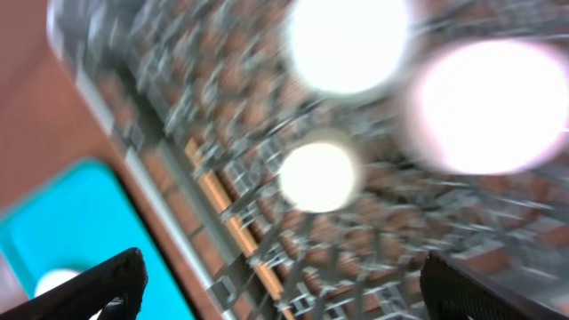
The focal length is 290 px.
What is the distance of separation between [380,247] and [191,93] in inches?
11.42

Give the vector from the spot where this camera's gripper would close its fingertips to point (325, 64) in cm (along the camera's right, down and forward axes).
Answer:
(3.5, -11.0, 13.4)

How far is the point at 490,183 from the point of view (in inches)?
11.34

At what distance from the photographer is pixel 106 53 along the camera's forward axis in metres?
0.325

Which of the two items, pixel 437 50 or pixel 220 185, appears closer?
pixel 437 50

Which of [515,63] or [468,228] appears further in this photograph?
[468,228]

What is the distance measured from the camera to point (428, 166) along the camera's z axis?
29.7 cm

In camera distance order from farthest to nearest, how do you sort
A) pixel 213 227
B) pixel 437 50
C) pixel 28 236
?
pixel 28 236 → pixel 213 227 → pixel 437 50

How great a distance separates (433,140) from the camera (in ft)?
0.732

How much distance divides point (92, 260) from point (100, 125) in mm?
226

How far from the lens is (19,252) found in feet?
1.671

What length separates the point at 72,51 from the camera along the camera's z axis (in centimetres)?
28.7

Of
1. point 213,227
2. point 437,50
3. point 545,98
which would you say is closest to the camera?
point 545,98

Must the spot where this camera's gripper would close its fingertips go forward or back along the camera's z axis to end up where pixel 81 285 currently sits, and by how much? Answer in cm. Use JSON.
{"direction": "back", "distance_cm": 2.7}

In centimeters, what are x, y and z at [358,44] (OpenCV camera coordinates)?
(5.9, -8.8, 22.0)

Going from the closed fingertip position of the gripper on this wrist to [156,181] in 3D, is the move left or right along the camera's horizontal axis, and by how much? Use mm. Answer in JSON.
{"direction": "left", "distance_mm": 128}

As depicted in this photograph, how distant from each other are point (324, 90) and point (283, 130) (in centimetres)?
10.0

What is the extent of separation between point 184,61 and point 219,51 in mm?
46

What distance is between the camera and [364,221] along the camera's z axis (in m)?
0.327

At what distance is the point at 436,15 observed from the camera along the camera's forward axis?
271 mm

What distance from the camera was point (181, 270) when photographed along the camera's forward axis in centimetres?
42.4

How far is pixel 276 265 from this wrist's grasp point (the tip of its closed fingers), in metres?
0.289

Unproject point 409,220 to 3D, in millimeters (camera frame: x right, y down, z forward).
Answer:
(139, 67, 313)

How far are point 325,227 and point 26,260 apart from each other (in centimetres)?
54.3

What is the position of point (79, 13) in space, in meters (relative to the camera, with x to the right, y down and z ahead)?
(-0.209, -0.150, 0.295)

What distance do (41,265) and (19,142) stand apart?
8.53 inches

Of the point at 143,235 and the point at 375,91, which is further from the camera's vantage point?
the point at 143,235
